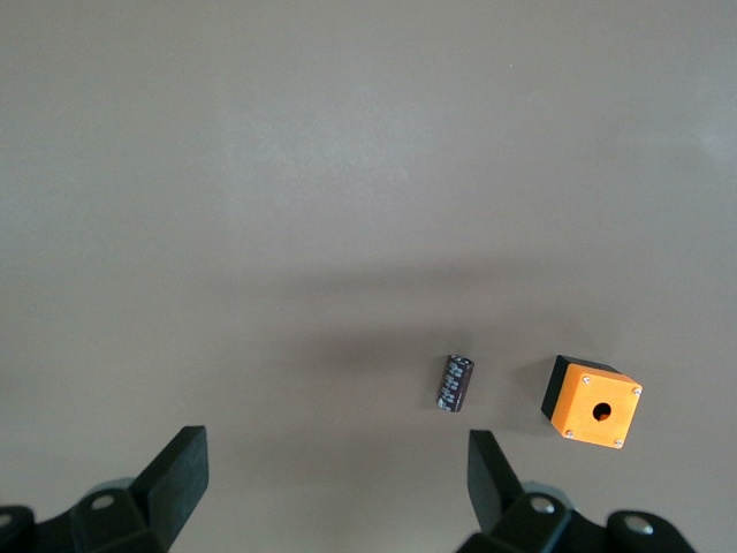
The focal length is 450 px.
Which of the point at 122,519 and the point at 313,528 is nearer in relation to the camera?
the point at 122,519

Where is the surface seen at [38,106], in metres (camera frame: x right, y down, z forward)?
(-0.370, -0.191, 0.491)

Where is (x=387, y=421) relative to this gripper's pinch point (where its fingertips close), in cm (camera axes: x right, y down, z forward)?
(3.1, 11.9, 39.2)

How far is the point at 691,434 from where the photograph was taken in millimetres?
566

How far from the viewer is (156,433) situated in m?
0.554

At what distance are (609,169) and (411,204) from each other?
0.764 feet

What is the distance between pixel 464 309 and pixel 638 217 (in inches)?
9.09

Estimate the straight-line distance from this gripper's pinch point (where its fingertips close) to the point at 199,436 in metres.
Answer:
0.050

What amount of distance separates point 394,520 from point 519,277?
353 millimetres

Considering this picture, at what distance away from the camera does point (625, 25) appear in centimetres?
48.7

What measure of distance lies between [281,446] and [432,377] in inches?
8.22

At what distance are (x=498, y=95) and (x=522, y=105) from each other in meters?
0.030

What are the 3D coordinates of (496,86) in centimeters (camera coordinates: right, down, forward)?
(14.0, -21.4, 49.5)

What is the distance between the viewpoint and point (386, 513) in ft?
1.893

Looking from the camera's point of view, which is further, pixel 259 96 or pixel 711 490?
pixel 711 490

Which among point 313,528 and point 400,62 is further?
point 313,528

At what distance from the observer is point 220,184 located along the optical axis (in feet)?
1.664

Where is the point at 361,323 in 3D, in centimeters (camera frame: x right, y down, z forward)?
(-1.3, 5.4, 53.6)

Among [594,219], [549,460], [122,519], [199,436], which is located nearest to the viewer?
[122,519]

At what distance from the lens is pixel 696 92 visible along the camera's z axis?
50.0 cm

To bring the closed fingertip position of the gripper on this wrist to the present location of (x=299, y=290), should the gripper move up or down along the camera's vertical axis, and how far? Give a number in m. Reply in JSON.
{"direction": "up", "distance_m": 0.045}

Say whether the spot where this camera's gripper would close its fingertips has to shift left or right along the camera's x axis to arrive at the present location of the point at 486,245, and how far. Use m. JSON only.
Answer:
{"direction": "right", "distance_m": 0.146}

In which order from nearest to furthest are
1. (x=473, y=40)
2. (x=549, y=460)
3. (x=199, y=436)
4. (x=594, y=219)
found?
(x=199, y=436) → (x=473, y=40) → (x=594, y=219) → (x=549, y=460)

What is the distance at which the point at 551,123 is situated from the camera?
1.648ft

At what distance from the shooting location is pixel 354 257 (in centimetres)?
52.3

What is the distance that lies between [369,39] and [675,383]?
554mm

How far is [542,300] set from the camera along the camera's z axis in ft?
1.755
